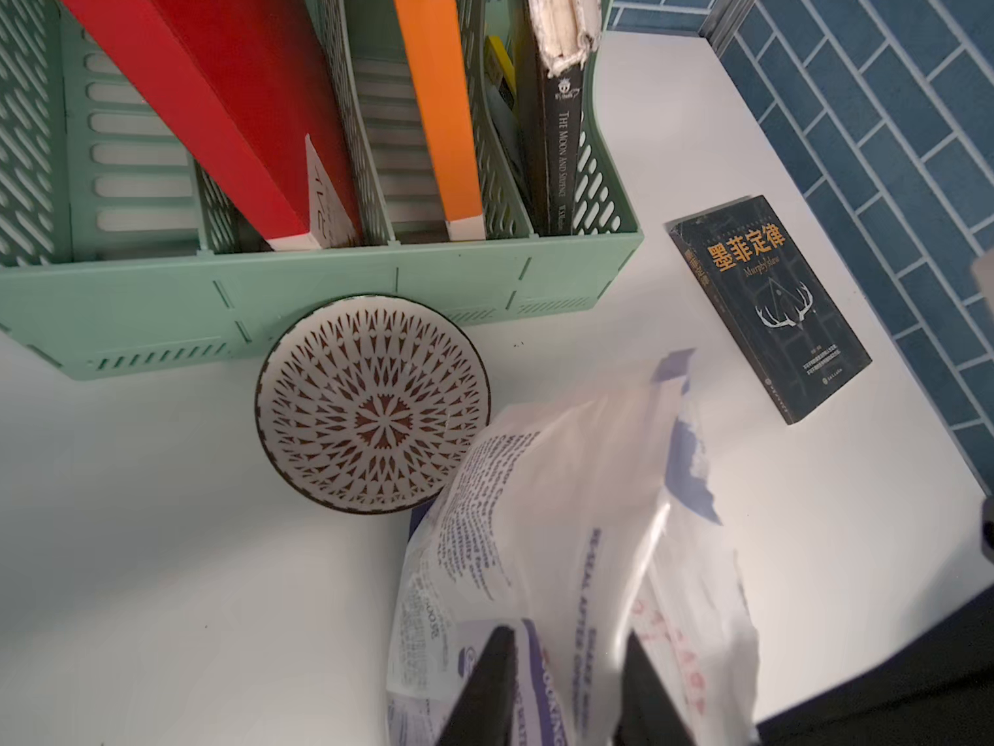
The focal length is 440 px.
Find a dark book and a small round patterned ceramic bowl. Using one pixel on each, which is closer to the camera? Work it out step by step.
Dark book: at (804, 352), depth ≈ 42.3 cm
Small round patterned ceramic bowl: at (373, 384), depth ≈ 26.9 cm
Comparison: 26.9 < 42.3
Closer to the camera: small round patterned ceramic bowl
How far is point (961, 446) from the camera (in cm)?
53.1
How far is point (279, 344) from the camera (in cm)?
22.7
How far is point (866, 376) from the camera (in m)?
0.466
